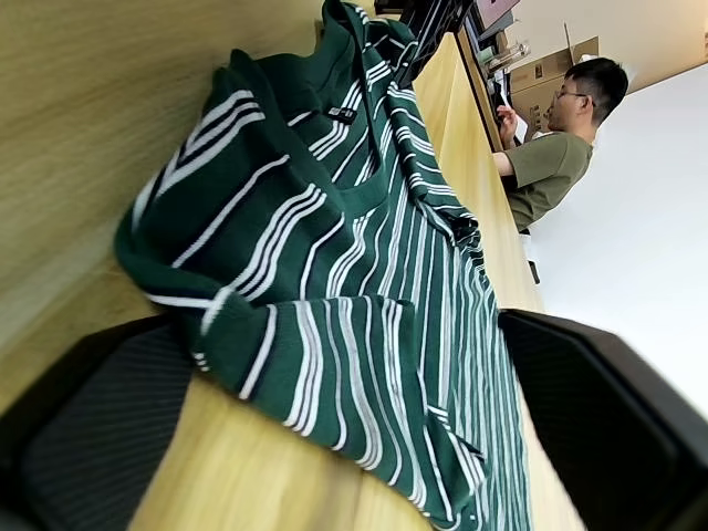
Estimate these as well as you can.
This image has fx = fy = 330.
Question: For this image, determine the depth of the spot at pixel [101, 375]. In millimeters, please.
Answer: 60

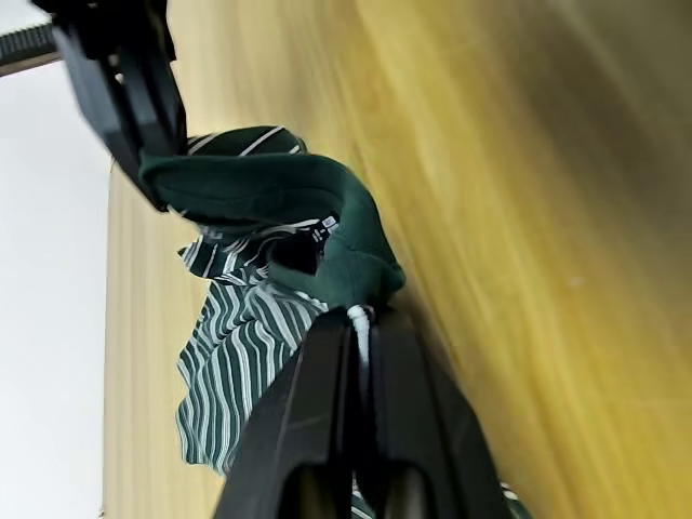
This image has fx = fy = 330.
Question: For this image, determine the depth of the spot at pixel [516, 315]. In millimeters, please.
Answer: 157

